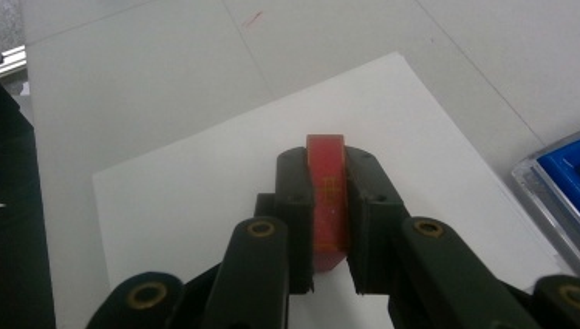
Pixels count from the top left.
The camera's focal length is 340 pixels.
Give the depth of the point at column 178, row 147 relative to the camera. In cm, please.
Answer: 14.6 cm.
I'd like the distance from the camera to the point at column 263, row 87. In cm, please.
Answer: 15.7 cm.
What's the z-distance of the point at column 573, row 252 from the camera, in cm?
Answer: 11.7 cm.
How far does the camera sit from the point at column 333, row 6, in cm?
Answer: 17.5 cm.
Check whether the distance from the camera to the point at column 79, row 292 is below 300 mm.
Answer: Yes.
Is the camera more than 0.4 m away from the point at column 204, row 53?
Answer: No.
